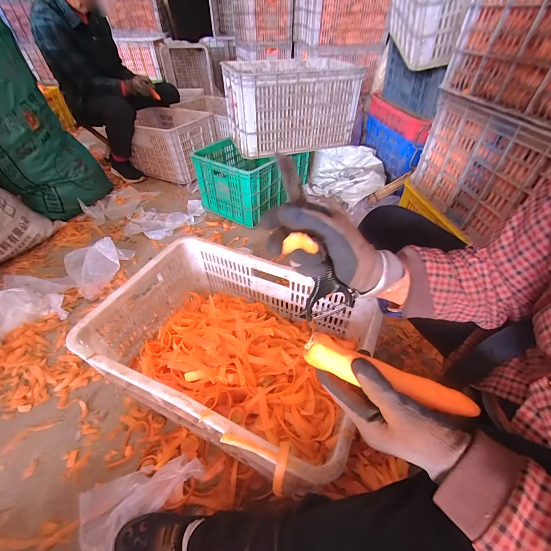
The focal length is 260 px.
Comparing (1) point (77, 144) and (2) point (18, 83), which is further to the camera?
(1) point (77, 144)

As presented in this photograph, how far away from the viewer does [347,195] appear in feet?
3.900

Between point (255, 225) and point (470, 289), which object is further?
point (255, 225)

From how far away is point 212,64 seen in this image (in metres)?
2.283

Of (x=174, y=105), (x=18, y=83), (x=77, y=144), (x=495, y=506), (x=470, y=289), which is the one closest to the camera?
(x=495, y=506)

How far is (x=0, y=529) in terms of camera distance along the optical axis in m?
0.497

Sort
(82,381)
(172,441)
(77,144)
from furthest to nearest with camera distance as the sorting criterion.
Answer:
(77,144) → (82,381) → (172,441)

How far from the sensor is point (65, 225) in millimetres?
1169

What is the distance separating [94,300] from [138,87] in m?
1.139

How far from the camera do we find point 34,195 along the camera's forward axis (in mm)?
1103

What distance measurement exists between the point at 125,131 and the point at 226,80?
64.5 centimetres

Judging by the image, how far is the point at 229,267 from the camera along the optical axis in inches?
26.94

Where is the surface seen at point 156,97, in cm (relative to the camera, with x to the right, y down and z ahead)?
(-64.5, -96.4, 142.1)

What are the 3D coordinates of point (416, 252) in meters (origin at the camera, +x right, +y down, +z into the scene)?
(0.175, -0.029, 0.325)

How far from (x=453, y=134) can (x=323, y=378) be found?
73.3cm

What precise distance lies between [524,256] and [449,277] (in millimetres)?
68

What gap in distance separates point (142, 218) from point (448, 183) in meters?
1.193

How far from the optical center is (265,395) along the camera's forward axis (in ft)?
1.621

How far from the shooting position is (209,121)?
1434 millimetres

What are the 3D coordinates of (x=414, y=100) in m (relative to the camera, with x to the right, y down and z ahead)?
(0.618, -0.779, 1.167)

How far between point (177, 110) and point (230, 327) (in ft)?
5.100

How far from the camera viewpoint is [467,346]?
37.7cm

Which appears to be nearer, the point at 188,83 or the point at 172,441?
the point at 172,441
